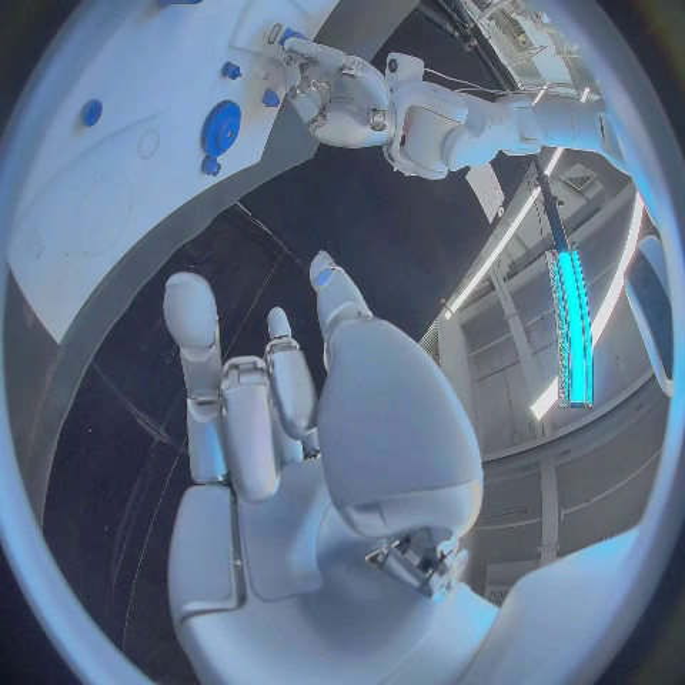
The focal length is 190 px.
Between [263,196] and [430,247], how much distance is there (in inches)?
37.21

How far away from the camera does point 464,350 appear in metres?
2.543

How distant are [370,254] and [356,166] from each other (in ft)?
1.265

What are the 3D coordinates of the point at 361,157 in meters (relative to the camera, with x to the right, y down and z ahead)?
(0.130, -0.732, 0.782)

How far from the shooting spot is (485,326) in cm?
256.2

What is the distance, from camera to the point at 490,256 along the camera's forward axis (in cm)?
181.4

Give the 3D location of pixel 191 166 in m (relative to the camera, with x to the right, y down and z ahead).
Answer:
(-0.177, -0.174, 0.159)

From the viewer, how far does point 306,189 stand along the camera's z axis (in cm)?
84.6

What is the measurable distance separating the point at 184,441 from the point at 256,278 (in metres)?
0.615

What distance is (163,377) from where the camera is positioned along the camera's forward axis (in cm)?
51.6

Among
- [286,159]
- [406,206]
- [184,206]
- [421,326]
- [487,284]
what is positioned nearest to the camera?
[184,206]

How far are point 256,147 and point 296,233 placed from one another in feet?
2.307

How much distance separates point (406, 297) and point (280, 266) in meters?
0.738

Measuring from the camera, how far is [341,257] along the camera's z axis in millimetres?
1004

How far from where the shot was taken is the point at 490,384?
2.297 meters

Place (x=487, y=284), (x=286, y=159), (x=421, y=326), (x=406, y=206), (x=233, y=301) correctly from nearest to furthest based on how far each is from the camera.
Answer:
(x=286, y=159)
(x=233, y=301)
(x=406, y=206)
(x=421, y=326)
(x=487, y=284)

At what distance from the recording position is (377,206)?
35.15 inches

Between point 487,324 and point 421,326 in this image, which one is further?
point 487,324

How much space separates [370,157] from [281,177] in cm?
44.9

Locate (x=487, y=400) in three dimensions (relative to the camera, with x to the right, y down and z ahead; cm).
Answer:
(221.4, 68.4, 224.1)

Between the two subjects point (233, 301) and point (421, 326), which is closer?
point (233, 301)

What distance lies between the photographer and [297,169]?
0.794 metres

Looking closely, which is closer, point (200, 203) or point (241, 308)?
point (200, 203)
